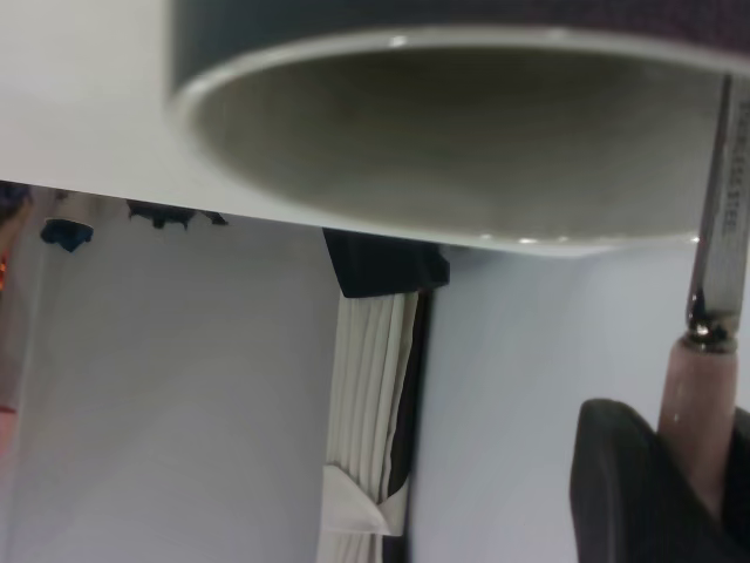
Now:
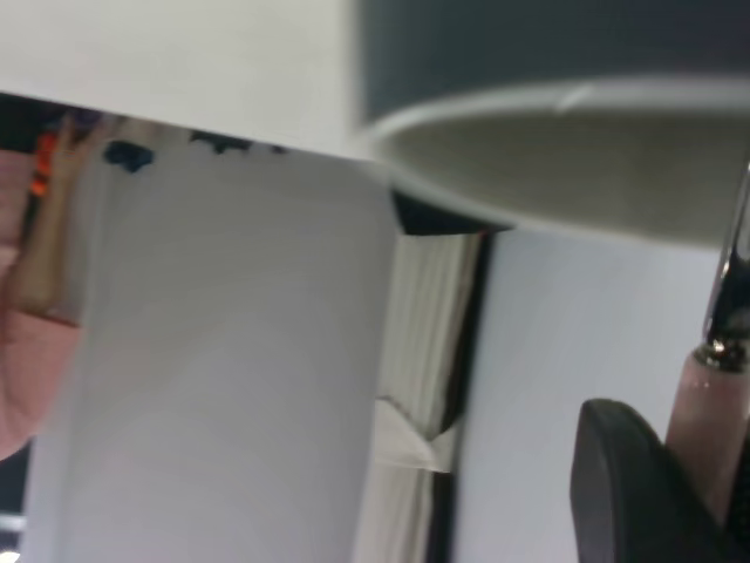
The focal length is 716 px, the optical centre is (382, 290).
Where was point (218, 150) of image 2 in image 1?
[158, 224]
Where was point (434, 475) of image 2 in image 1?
[385, 540]
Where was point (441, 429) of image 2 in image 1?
[389, 492]
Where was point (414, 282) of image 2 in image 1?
[357, 344]
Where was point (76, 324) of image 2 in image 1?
[13, 406]
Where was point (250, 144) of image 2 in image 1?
[190, 217]
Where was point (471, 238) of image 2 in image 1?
[411, 297]
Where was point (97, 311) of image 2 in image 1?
[35, 392]
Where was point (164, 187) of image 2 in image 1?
[104, 262]
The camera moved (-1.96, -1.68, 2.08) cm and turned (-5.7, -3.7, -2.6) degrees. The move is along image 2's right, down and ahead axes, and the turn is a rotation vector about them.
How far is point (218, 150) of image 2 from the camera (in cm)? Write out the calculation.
Same point in image 1: (158, 224)
Lens distortion: small
With the camera's turn undone = (158, 224) rotated by (5.7, 3.7, 2.6) degrees = (210, 144)
Shift in x = 210 − 218 = -8 px, too small to triangulate
Depth ≈ 149.3 cm
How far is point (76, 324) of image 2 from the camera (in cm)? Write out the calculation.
Same point in image 1: (13, 406)
Lens distortion: small
With the camera's turn undone = (13, 406) rotated by (5.7, 3.7, 2.6) degrees = (70, 316)
Shift in y = 316 − 324 = -8 px, too small to triangulate
Depth ≈ 149.9 cm
